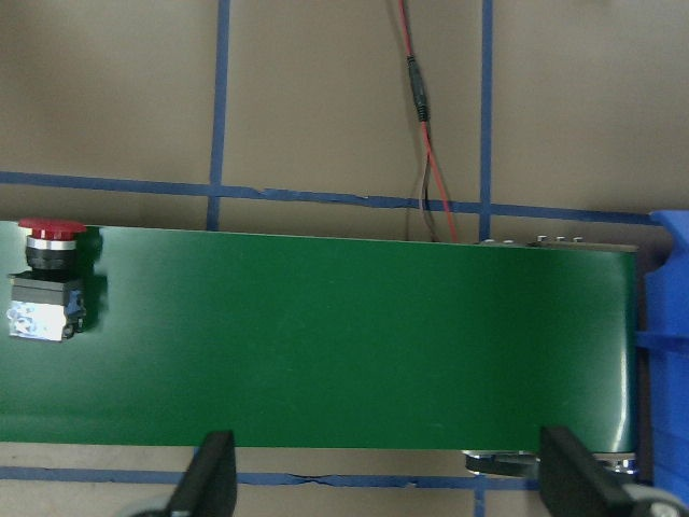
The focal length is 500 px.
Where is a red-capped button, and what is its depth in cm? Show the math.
Location: (44, 228)
Endpoints: (20, 226), (82, 232)
Size in pixels = sqrt((82 - 20)^2 + (232 - 226)^2) = 62 px
Physical size ≈ 4.3 cm
Distance = focal length * physical size / size in pixels = 500 * 4.3 / 62 = 34.7 cm
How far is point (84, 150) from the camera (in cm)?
41.9
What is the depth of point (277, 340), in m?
0.354
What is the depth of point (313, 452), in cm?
42.3
